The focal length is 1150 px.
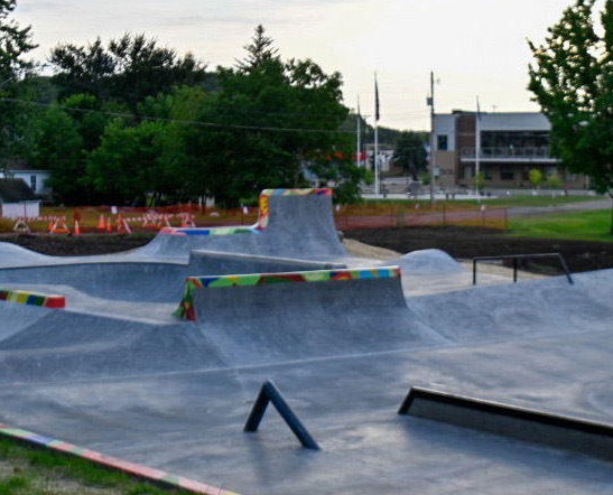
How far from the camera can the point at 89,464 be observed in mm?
9424

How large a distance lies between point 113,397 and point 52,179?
67214 mm

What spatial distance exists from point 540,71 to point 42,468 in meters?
38.0

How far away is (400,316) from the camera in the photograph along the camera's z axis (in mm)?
16721

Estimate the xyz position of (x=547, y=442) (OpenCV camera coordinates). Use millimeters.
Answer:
(2130, 1732, 9997)

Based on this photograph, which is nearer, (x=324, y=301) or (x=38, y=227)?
(x=324, y=301)

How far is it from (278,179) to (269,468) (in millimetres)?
48623

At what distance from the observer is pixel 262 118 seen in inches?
2247

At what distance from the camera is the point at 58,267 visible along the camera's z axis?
2412cm

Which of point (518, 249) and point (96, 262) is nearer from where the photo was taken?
point (96, 262)

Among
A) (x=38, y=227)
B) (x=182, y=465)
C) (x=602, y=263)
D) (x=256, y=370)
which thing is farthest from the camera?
(x=38, y=227)

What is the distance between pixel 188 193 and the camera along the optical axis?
208 ft

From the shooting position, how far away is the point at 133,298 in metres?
22.7

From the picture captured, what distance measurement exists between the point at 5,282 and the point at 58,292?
6.04ft

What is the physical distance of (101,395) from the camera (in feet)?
41.4

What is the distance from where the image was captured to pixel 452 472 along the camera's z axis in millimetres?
9143

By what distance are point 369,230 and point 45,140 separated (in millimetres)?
36855

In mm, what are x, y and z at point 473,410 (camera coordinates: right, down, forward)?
(1568, 1531, 10669)

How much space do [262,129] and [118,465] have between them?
48146 millimetres

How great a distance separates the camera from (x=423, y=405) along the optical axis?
11156mm

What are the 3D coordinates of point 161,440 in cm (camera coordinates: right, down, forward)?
(-127, 172, 1044)

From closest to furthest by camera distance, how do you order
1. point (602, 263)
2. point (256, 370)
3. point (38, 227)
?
1. point (256, 370)
2. point (602, 263)
3. point (38, 227)

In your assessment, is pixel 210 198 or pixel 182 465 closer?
pixel 182 465
